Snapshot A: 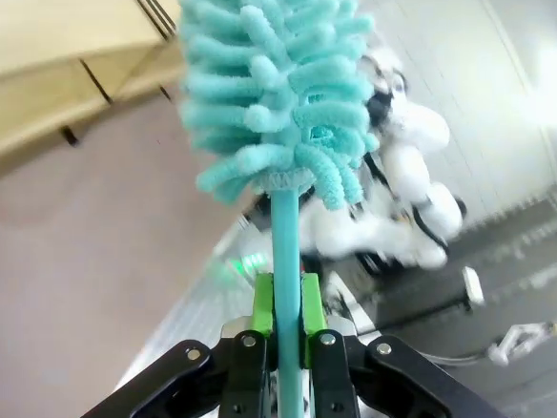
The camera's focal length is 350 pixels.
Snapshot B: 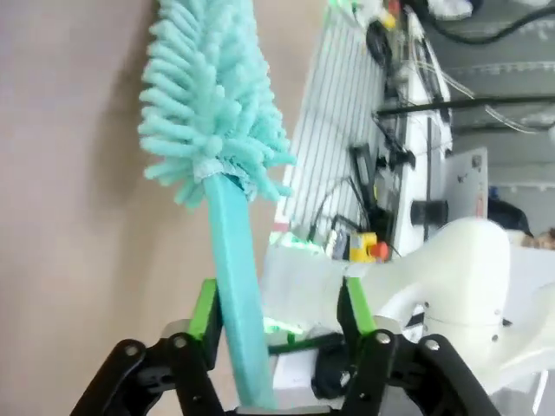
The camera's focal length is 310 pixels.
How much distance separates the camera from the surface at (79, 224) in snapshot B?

8.2 inches

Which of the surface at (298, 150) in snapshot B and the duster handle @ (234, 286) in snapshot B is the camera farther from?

the surface at (298, 150) in snapshot B

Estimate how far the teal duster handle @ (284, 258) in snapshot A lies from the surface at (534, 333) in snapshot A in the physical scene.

59.9 inches

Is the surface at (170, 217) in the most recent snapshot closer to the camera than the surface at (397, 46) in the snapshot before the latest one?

yep

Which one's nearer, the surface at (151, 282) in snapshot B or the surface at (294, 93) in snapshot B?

the surface at (151, 282) in snapshot B

